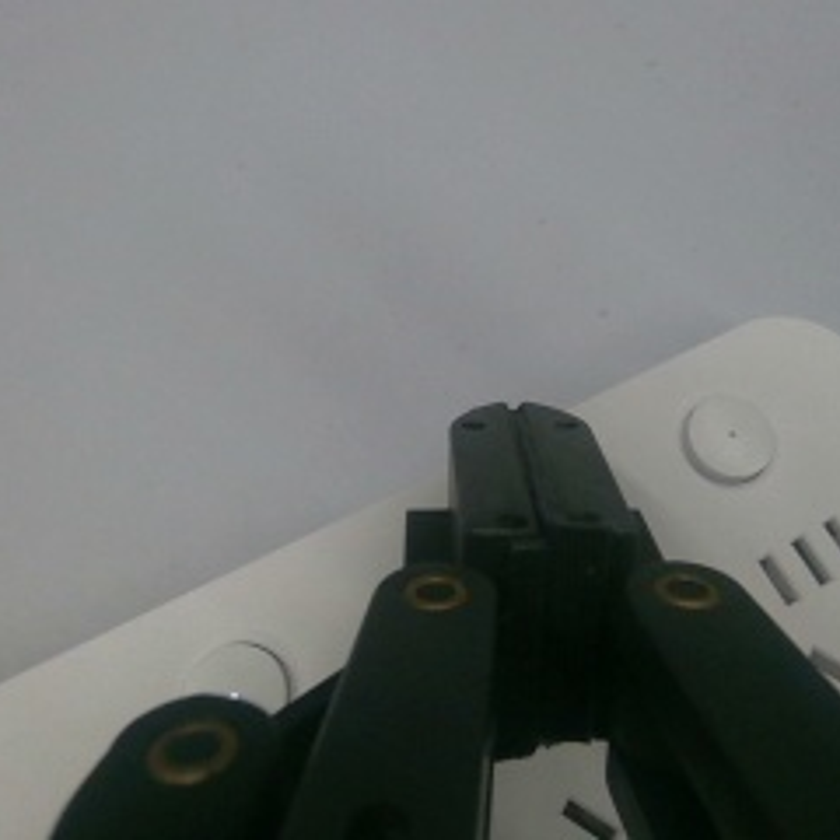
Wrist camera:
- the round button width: 0.6 inches
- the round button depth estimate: 4.8 inches
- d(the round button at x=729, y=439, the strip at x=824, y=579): 1.0 inches
